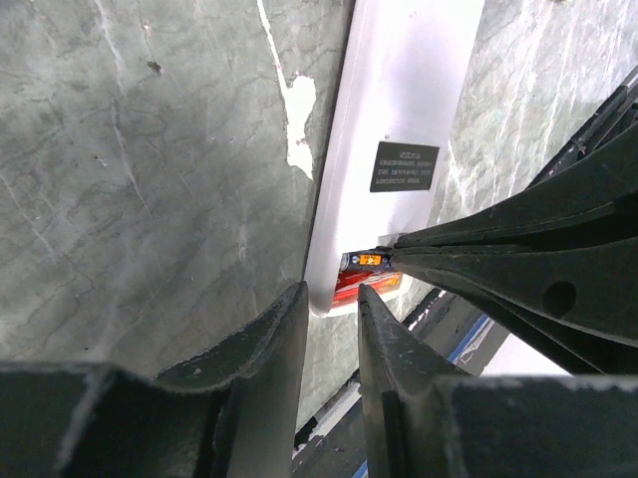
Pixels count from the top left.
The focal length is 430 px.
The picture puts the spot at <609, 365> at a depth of 11 cm.
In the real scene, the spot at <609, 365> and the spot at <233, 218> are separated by 11 cm, point to point.
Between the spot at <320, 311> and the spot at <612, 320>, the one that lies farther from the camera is the spot at <320, 311>.
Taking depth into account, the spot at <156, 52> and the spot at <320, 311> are 10 cm apart.
